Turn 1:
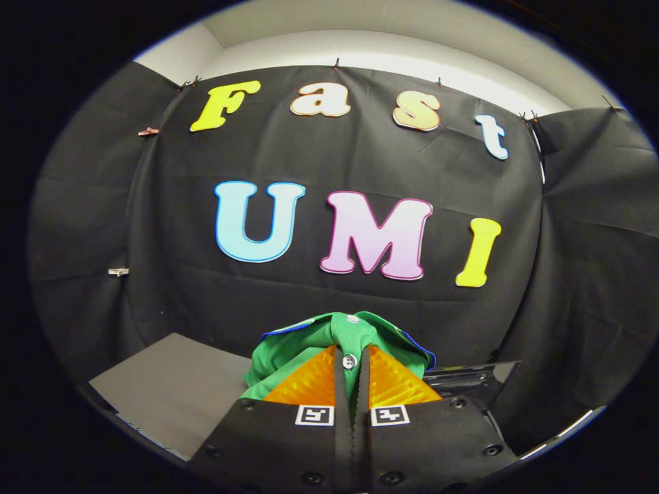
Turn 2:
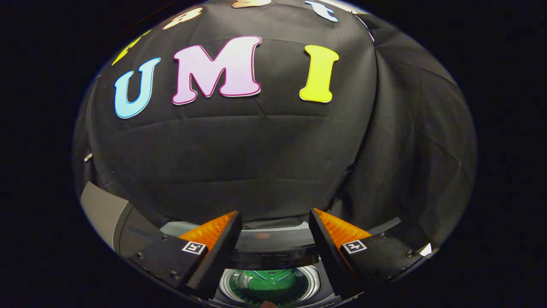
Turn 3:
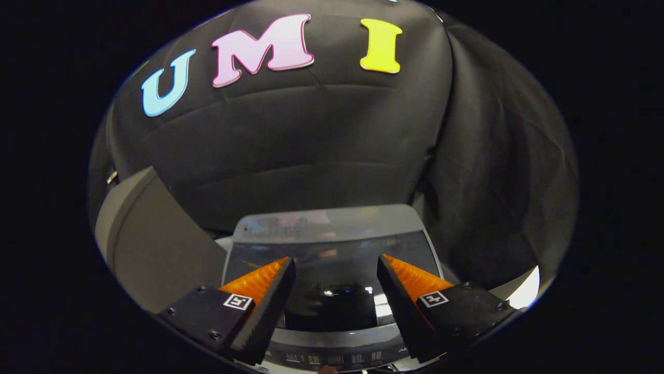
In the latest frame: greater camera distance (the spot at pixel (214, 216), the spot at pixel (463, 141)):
the spot at pixel (214, 216)
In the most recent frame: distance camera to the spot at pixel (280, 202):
76.8 cm
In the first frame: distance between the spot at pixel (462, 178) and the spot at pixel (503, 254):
39.5 cm
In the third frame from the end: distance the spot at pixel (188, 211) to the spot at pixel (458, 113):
120.9 cm
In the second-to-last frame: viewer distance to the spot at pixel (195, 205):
68.2 cm
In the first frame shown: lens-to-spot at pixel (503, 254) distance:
71.0 cm
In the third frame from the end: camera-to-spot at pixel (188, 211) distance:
75.5 cm
